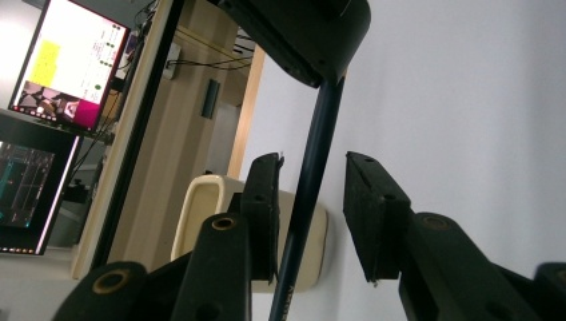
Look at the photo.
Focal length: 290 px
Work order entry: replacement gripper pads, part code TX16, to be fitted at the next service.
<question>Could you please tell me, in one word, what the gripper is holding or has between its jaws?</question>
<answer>Pen</answer>
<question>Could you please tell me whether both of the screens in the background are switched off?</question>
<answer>No, both screens are lit.</answer>
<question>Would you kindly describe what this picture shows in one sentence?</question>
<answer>A black gripper has a slim dark pen-like object between its jaws above a white surface, with a cream-coloured container beneath it and lit screens in the background.</answer>
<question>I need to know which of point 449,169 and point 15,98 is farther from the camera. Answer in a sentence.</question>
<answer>Point 15,98 is further away.</answer>
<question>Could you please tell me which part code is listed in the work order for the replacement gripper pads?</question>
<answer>Part code TX16</answer>
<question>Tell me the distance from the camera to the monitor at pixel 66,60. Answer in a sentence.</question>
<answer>It's roughly 142 cm from the lens.</answer>
